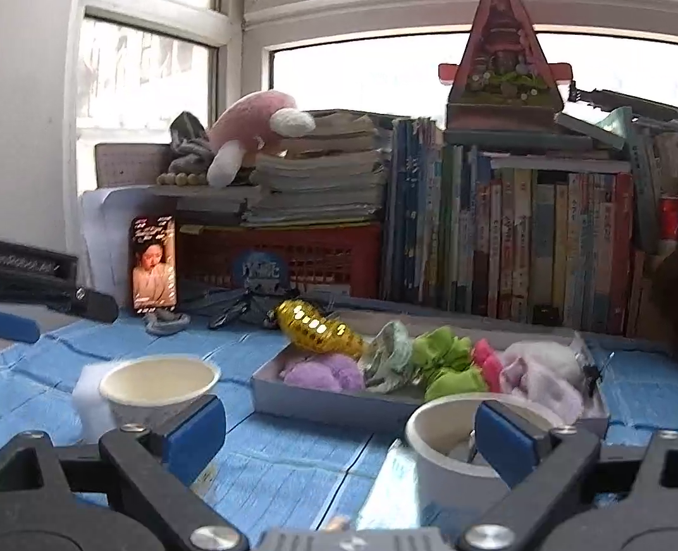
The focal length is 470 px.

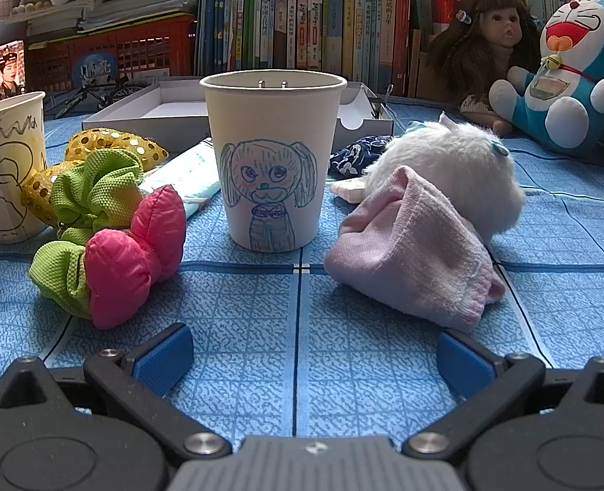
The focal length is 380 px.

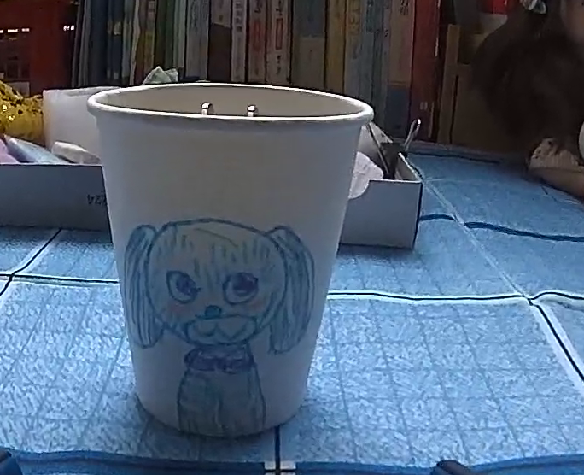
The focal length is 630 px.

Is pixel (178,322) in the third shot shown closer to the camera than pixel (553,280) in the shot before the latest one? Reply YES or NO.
YES

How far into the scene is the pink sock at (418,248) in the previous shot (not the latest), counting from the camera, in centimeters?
Roughly 15.7 cm

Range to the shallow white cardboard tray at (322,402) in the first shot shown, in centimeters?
Roughly 38.2 cm

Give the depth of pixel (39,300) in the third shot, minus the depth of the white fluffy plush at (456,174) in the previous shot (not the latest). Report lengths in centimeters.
5.8 cm

